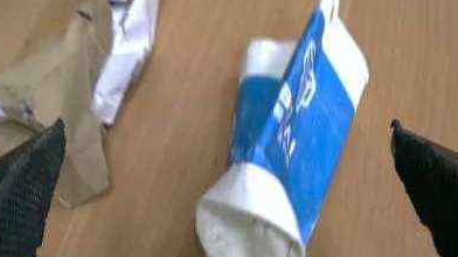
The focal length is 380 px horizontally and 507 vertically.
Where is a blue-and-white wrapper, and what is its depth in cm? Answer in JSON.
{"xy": [300, 89], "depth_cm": 20.3}
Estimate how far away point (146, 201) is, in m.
0.259
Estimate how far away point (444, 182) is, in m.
0.094
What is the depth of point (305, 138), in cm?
20.7
